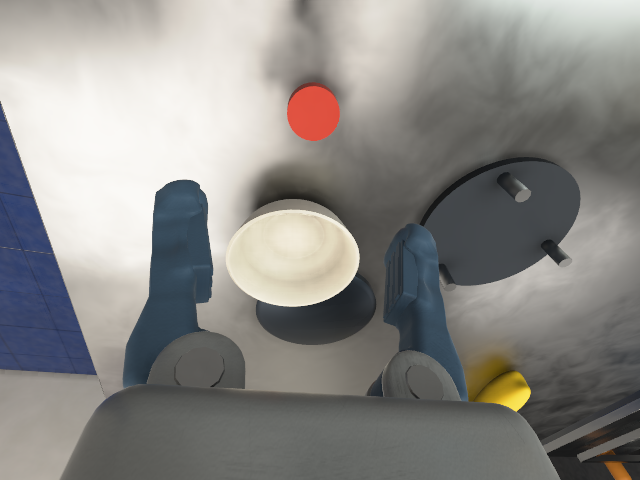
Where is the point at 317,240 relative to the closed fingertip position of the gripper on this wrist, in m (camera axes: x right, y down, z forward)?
(0.004, 0.007, 0.165)

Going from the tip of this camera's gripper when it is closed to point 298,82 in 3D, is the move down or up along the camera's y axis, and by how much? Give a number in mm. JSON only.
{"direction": "up", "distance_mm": 101}

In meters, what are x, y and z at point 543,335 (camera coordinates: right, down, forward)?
(0.321, 0.137, 0.437)

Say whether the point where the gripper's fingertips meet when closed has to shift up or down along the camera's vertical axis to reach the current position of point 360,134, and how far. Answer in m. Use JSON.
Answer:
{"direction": "up", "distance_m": 0.075}

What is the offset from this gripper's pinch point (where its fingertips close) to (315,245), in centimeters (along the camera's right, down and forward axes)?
(0.2, 1.1, 16.9)

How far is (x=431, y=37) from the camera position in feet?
0.642

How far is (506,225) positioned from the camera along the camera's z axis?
0.290 meters

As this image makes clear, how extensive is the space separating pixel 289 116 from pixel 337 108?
1.30 inches

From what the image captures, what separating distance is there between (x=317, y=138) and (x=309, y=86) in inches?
1.36

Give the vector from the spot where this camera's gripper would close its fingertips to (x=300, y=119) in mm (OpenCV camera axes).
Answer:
(-7, -77, 86)

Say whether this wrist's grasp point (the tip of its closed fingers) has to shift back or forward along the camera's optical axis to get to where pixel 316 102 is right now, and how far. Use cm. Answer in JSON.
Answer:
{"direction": "forward", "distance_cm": 8.0}

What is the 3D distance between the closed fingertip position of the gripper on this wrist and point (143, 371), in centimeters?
7.6

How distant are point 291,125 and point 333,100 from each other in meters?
0.033

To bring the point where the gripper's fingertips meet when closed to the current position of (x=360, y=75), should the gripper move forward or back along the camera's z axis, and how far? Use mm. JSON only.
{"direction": "forward", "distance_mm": 84}

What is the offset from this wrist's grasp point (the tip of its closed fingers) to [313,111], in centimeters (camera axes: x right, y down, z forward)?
(0.2, -8.1, 8.4)

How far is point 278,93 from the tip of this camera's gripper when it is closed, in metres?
0.132

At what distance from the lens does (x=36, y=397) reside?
1840mm

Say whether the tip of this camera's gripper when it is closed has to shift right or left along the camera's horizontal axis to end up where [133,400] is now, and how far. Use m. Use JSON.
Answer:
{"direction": "left", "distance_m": 0.019}

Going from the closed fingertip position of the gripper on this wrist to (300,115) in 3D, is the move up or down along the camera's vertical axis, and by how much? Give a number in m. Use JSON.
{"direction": "up", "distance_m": 0.079}

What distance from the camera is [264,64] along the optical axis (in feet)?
0.653
